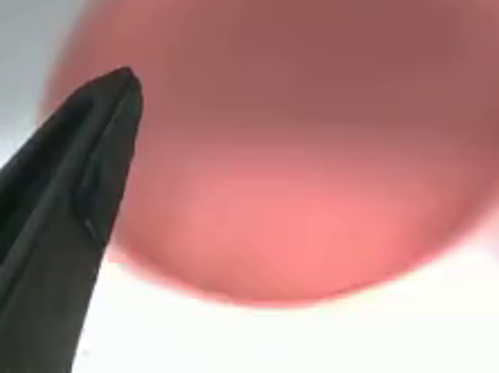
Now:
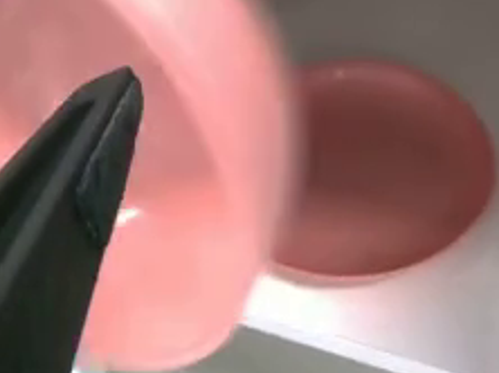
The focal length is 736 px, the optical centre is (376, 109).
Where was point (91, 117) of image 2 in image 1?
on the gripper
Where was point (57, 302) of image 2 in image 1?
on the gripper
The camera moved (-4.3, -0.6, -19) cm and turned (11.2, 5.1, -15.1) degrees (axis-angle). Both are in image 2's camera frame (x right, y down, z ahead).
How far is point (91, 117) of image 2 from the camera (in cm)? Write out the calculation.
Same point in image 1: it moves with the camera, so can't triangulate
Depth ~ 10.5 cm
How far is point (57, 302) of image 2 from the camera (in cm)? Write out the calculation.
Same point in image 1: it moves with the camera, so can't triangulate
Depth ~ 8.8 cm
